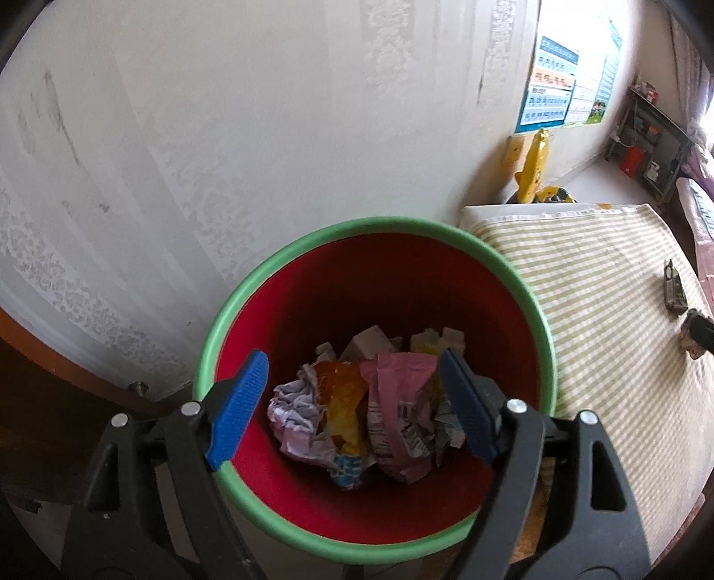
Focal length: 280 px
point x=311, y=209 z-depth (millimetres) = 395
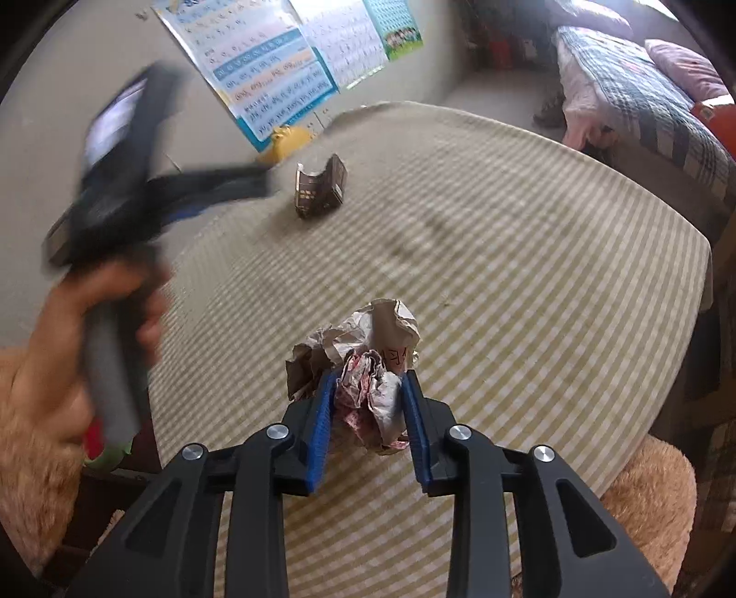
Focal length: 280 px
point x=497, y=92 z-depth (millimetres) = 1190
